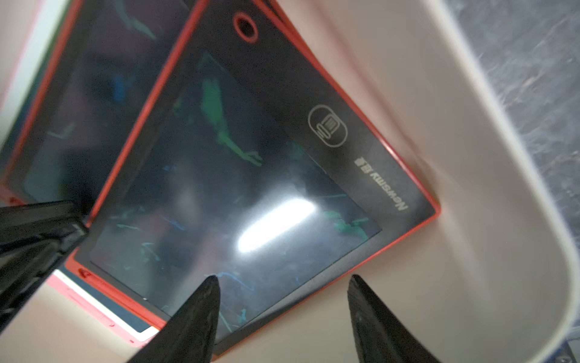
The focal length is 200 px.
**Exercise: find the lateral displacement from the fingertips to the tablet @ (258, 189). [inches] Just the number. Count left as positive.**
+0.6

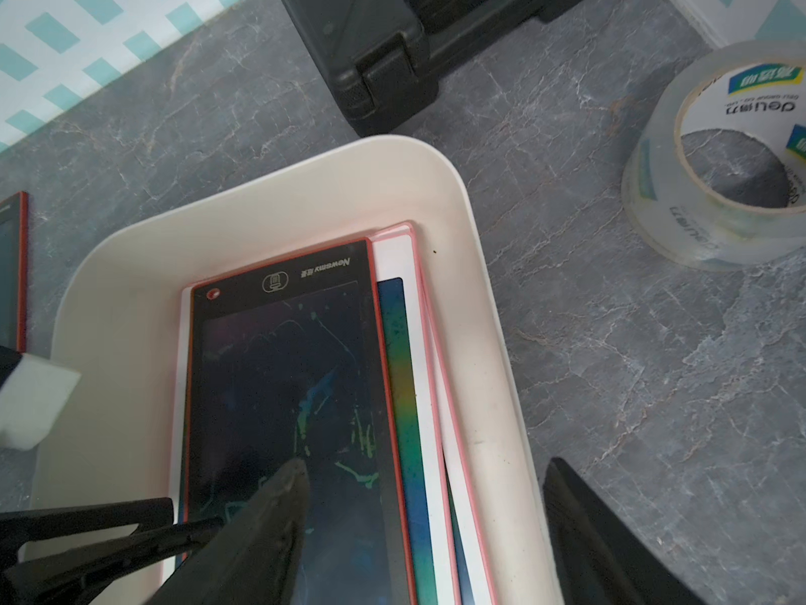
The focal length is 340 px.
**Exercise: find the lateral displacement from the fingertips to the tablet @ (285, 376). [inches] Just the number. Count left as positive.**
+3.8

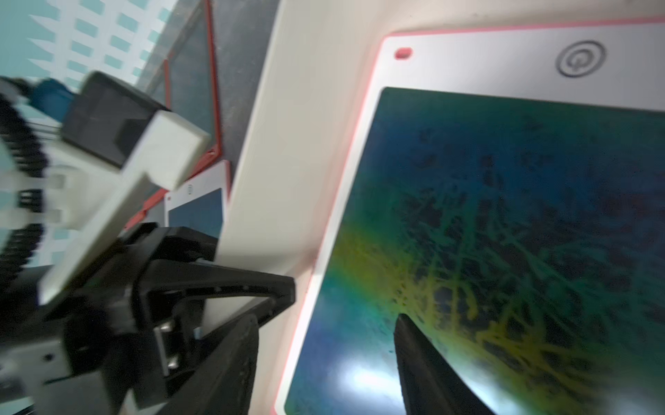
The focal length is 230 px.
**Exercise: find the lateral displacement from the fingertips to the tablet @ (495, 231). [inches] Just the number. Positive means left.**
-3.1

